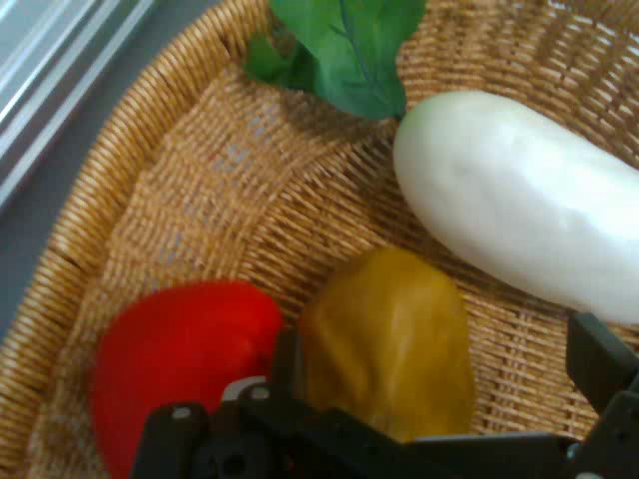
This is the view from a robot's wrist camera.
Input: Tell me how far into the scene the red rounded toy vegetable at <180, 359> sits, measured from the camera.
Options: 15 inches | 8 inches
Output: 8 inches
Input: I want to know how far the red rounded toy vegetable at <180, 359> is from the spot at <346, 154>.
Options: 5 inches | 9 inches | 3 inches
Output: 5 inches
Input: How much distance separates the camera from the spot at <373, 205>?
Options: 5 inches | 10 inches | 22 inches
Output: 10 inches
Input: whats closer to the camera the spot at <612, 206> or the spot at <566, 317>
Options: the spot at <612, 206> | the spot at <566, 317>
Output: the spot at <612, 206>
Input: What's the depth of the spot at <347, 122> in this frame?
Options: 10 inches | 2 inches | 6 inches | 3 inches
Output: 10 inches
Input: Camera distance of the spot at <106, 161>?
Options: 13 inches | 8 inches
Output: 8 inches
Input: From the camera, how far is the spot at <346, 154>?
Options: 10 inches | 20 inches | 6 inches | 38 inches
Output: 10 inches
